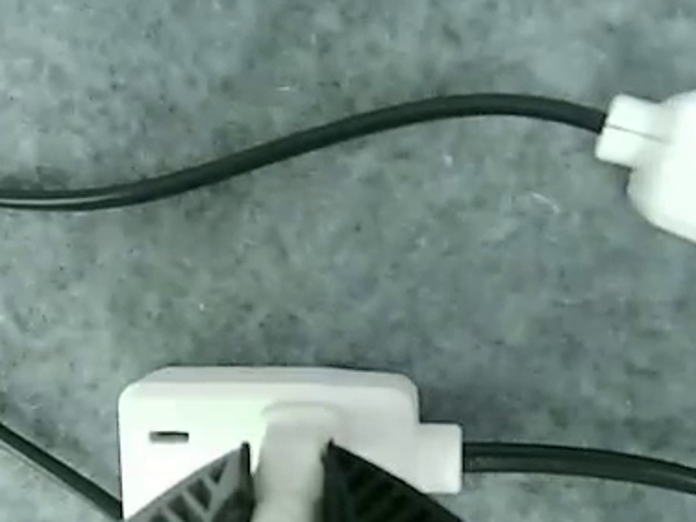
From the look of it, the white outlet socket near 195,411 is 140 mm from the camera.
From the look of it, the grey desk near 41,34 is 156 mm from the camera.
Looking through the camera, the spot at 434,274 is about 146 mm away.
The range from the camera to the spot at 141,182 is 150 mm.
